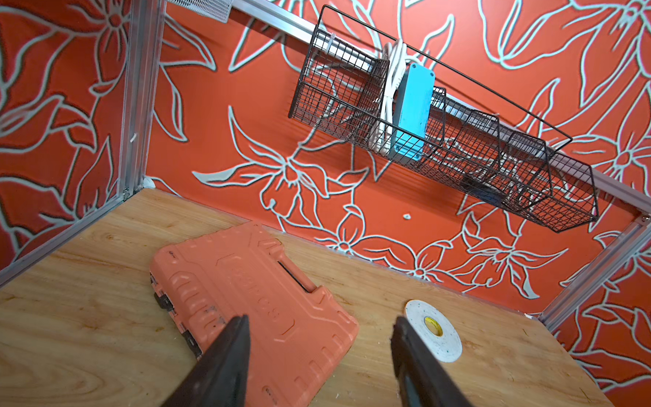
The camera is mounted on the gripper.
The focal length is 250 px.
1. Is the camera closer to the surface at (482, 305) than to the surface at (115, 110)?
No.
2. I'd like to know the distance between the surface at (408, 394) and the surface at (330, 214). Round it. Tell me briefly.
It's about 53 centimeters.
3. Order the surface at (143, 63) and the surface at (408, 394) by distance to the camera: which is closest? Tell me briefly.
the surface at (408, 394)
4. Is the surface at (194, 224) set back farther from the camera than the surface at (330, 214)?
No.
5. What's the distance from my viewpoint to the surface at (451, 383)? Round it. Tell me briefly.
The camera is 7 centimeters from the surface at (451, 383).
6. What's the as-the-crow-flies distance from the surface at (115, 110) to the surface at (143, 63)? Round it. Tell me briefly.
About 9 centimeters.
